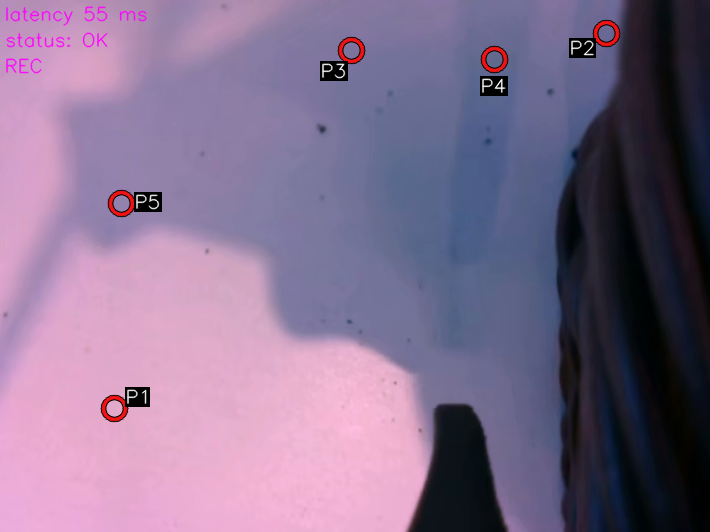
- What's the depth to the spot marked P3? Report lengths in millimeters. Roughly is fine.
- 128 mm
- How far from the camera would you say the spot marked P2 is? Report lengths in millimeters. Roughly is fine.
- 128 mm
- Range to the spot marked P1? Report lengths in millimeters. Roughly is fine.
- 153 mm
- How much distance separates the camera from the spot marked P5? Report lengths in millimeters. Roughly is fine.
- 137 mm
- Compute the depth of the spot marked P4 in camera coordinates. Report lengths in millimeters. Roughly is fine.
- 129 mm
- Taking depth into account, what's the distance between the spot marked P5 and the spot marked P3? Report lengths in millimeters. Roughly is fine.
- 65 mm
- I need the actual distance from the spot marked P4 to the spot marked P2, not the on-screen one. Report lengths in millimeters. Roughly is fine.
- 25 mm
